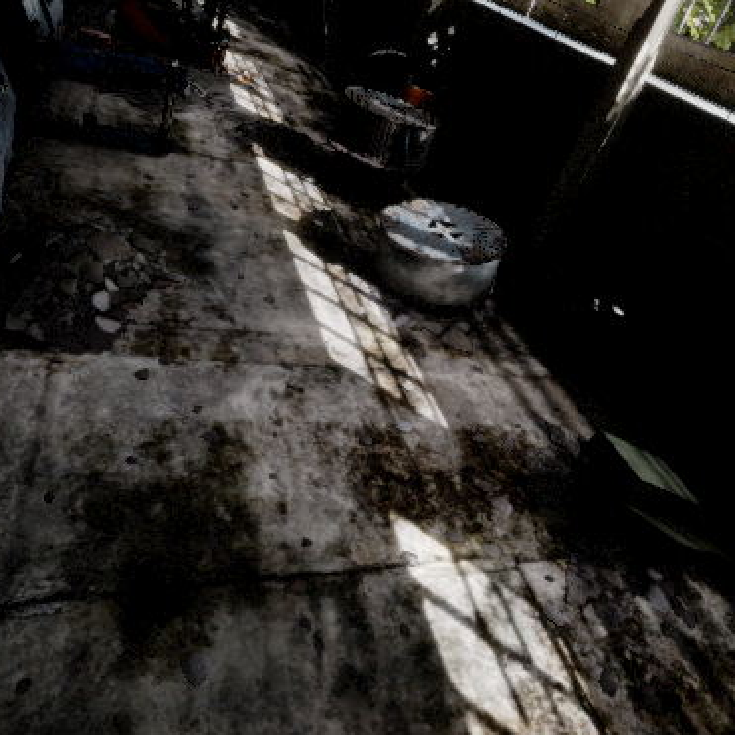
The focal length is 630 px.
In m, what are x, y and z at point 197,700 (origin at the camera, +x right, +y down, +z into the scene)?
(-1.14, 2.18, 4.74)

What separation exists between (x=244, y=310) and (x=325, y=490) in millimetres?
2971

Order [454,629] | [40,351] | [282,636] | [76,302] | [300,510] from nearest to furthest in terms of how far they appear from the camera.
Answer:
[282,636] → [454,629] → [300,510] → [40,351] → [76,302]

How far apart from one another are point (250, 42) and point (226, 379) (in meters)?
18.2

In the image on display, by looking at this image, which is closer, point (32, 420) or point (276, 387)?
point (32, 420)

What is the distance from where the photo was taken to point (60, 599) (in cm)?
494

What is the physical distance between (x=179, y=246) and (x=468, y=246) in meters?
4.34

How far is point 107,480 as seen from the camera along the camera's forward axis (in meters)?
5.80

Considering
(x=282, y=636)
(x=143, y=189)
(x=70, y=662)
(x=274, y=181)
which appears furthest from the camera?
(x=274, y=181)

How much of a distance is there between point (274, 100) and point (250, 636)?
14.6 m

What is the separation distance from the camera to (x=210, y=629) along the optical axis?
513cm

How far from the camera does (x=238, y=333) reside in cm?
796

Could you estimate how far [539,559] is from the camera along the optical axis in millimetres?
6699

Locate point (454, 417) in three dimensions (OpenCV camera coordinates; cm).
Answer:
(109, 56, 805)

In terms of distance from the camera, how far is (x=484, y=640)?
5.79 m

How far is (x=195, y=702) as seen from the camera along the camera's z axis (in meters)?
4.73

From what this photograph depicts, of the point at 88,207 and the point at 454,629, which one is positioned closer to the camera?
the point at 454,629

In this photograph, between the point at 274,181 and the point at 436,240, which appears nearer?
the point at 436,240

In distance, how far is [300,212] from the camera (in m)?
11.3

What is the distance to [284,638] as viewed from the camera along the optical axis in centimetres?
526

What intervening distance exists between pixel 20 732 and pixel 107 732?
0.49 m

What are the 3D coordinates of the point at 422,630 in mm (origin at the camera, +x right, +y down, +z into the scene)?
(468, 2119, 5679)

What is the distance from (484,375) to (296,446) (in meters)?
3.31
